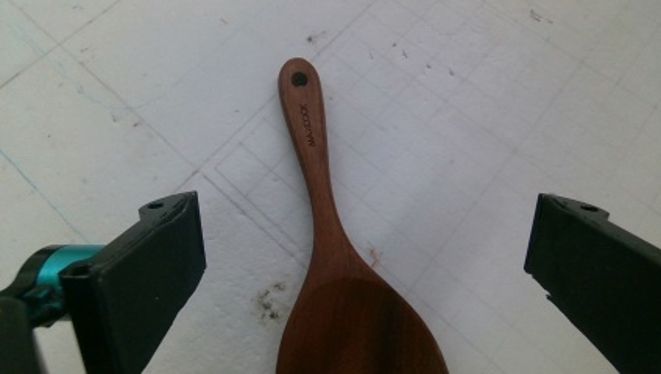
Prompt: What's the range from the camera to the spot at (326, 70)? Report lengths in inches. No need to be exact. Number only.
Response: 8

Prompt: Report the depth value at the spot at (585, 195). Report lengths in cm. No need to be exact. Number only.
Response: 18

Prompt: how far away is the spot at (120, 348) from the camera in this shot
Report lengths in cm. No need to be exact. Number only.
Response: 6

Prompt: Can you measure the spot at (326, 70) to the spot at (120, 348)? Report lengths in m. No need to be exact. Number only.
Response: 0.18

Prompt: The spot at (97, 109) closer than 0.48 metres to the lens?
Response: Yes.

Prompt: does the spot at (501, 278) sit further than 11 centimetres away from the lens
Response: Yes.

